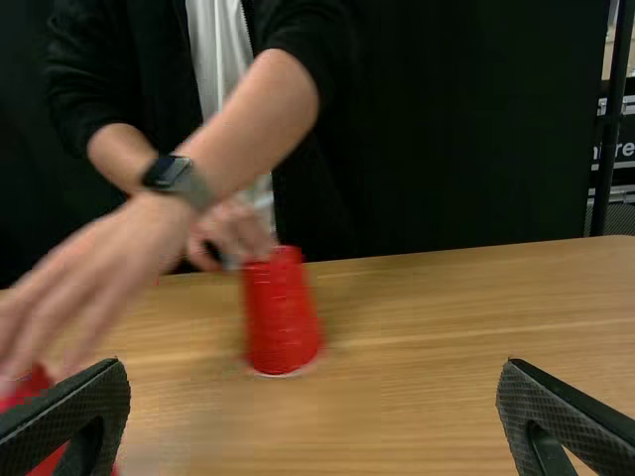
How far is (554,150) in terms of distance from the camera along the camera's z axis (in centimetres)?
71.5

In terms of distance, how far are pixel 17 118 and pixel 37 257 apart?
271 mm

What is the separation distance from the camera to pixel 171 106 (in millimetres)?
581

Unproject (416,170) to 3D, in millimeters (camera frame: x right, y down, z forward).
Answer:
(190, -126, 695)

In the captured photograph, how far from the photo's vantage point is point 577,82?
2.231 feet

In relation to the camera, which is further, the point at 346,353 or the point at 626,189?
the point at 626,189

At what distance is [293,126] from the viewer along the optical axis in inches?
15.90

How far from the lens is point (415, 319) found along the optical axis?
458mm

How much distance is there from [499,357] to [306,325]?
0.195m

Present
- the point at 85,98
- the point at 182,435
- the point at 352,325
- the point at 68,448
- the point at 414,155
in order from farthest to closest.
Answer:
the point at 414,155
the point at 85,98
the point at 352,325
the point at 182,435
the point at 68,448

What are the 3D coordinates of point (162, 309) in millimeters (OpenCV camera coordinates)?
(-215, 102, 555)

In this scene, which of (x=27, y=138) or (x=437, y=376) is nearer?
(x=437, y=376)

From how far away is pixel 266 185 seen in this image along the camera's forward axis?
64.3cm

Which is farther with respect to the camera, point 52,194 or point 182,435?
point 52,194

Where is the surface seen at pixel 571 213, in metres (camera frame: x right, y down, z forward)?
(0.521, -0.052, 0.764)

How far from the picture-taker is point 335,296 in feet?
1.749

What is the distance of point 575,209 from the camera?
762mm

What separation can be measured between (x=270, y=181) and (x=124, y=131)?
9.02 inches

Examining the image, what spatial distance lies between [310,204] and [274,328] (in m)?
0.322

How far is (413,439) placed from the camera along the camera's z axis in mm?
303

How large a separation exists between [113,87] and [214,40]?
16.6cm

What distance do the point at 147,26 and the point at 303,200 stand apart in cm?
34.5

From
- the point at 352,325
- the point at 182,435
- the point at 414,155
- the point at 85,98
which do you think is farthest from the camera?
the point at 414,155
